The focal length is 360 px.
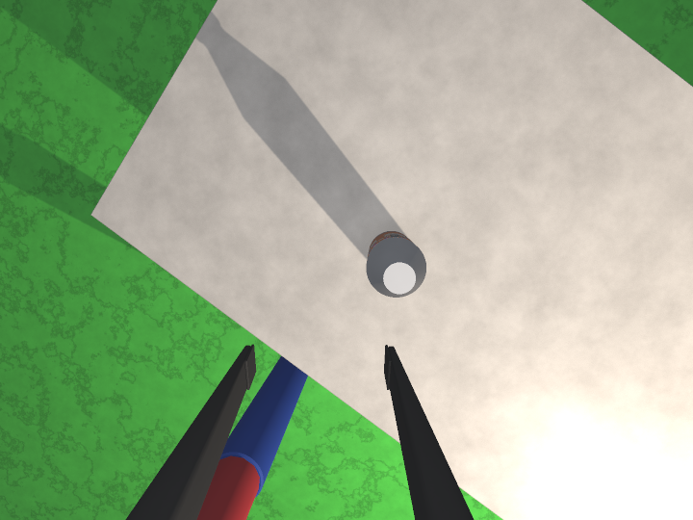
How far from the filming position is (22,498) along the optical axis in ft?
4.80

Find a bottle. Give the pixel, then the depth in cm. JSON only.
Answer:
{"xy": [396, 271], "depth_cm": 33.0}

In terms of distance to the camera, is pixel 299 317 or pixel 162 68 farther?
pixel 162 68

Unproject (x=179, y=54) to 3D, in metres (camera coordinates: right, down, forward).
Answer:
(-0.543, -0.669, 1.161)

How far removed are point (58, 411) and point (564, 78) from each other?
6.156 ft

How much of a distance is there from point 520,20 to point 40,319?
1.71m

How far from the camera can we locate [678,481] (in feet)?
1.73

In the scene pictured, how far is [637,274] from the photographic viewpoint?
0.49 m

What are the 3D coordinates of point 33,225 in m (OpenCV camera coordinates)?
(-1.131, -0.123, 1.289)

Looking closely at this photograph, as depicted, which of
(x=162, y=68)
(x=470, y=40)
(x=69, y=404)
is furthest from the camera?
(x=69, y=404)

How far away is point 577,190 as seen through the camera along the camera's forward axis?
0.48 meters

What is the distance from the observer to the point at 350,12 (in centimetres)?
47.4

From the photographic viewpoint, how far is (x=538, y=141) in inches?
18.80

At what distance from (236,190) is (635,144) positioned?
21.46 inches

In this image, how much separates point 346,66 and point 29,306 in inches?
60.03

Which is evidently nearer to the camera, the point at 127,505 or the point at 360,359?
the point at 360,359

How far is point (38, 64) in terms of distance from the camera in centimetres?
120.4

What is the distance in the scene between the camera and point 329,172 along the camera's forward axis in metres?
0.51
